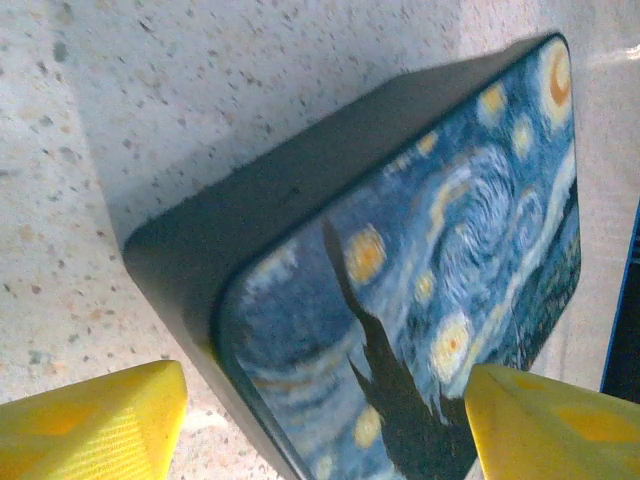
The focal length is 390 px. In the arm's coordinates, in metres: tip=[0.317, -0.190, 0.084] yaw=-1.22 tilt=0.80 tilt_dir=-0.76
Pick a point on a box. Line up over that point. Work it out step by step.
Box: pixel (420, 260)
Where the gripper would land: (325, 382)
Error right in the picture ≈ 0.032 m
Error up in the picture ≈ 0.026 m
Picture right, in the arm's axes = (cos(yaw), sin(yaw)) = (cos(-1.22), sin(-1.22)) = (0.344, -0.939)
Picture up, in the arm's axes = (-sin(yaw), cos(yaw)) = (0.939, 0.344)
Move = error right × picture right + error up × picture up = 0.032 × (0.344, -0.939) + 0.026 × (0.939, 0.344) = (0.035, -0.021) m
Target = tip + move = (0.317, -0.190) + (0.035, -0.021) = (0.352, -0.211) m
Length of the move = √(0.035² + (-0.021)²) = 0.041 m
Lined up before the move (within 0.02 m)? 0.041 ≥ 0.02, so no
